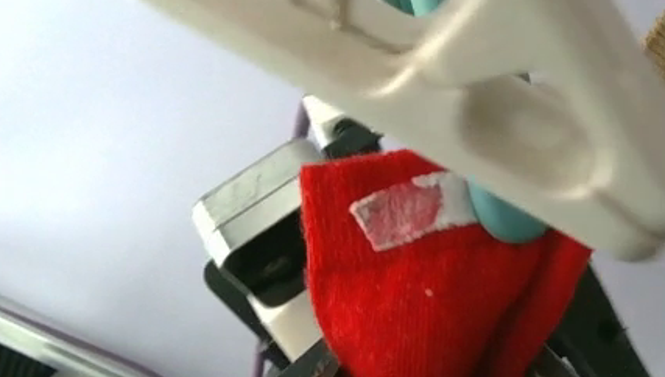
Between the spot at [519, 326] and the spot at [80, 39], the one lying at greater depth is the spot at [80, 39].
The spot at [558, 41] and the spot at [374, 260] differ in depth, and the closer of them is the spot at [558, 41].
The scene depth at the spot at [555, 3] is 3.0 inches.
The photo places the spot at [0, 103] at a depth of 27.6 inches.
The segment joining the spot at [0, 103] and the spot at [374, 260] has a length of 26.5 inches.
